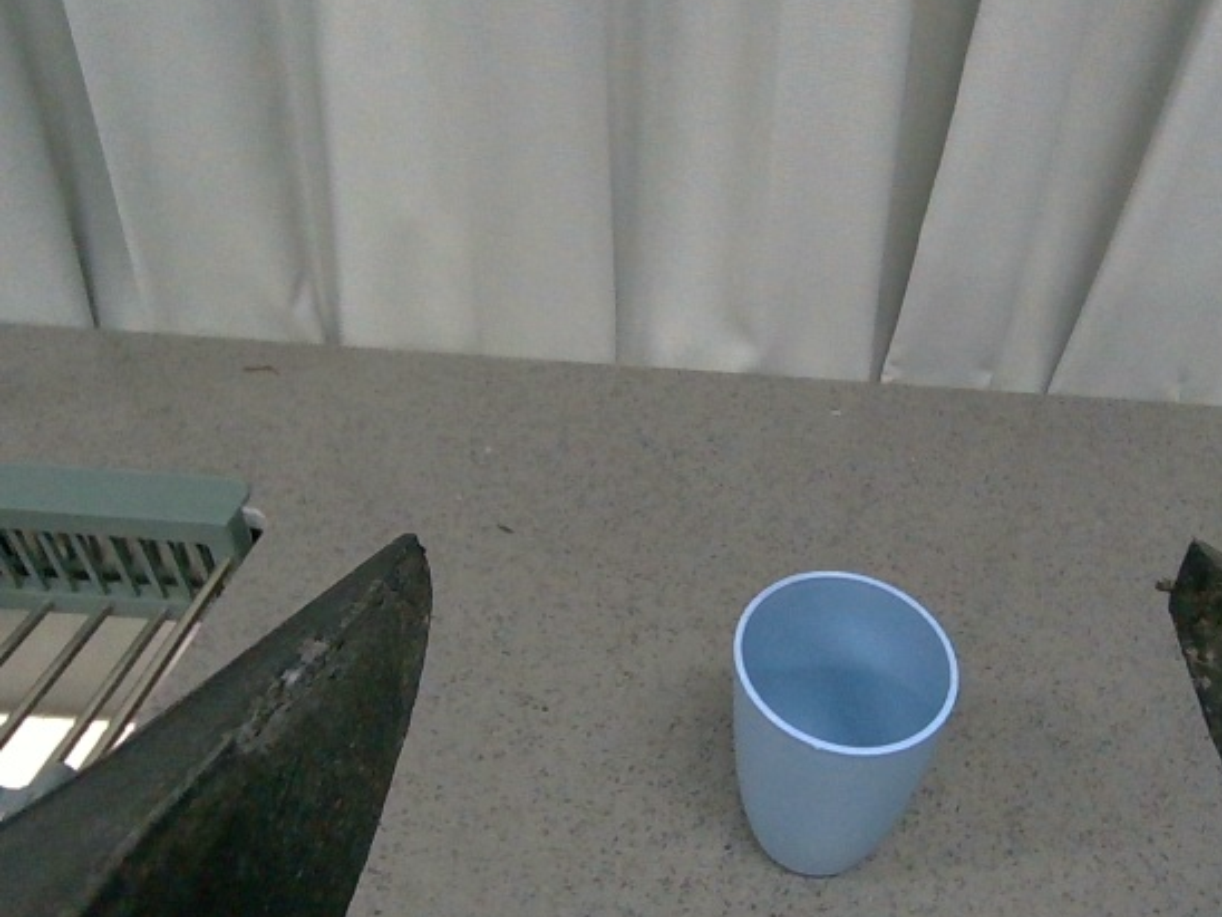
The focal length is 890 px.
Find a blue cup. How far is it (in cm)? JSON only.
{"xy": [844, 688], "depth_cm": 37.1}
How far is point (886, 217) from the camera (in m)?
0.594
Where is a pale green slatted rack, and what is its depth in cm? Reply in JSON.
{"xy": [141, 547], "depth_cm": 49.1}
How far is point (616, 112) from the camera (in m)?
0.574
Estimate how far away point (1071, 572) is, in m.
0.506
